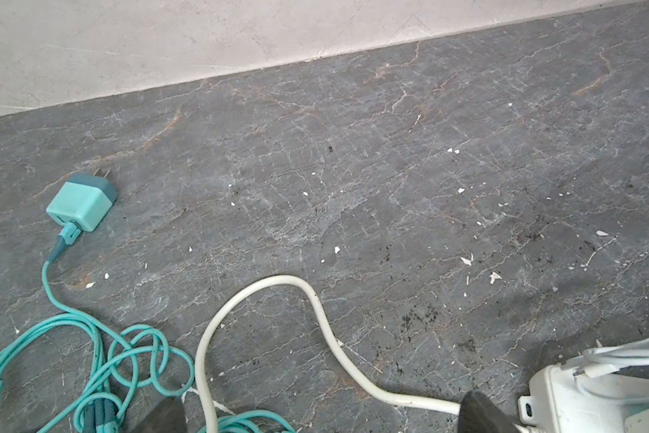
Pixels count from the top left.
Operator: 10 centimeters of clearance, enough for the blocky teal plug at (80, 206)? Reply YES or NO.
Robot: YES
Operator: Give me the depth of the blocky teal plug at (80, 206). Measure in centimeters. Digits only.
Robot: 34.2
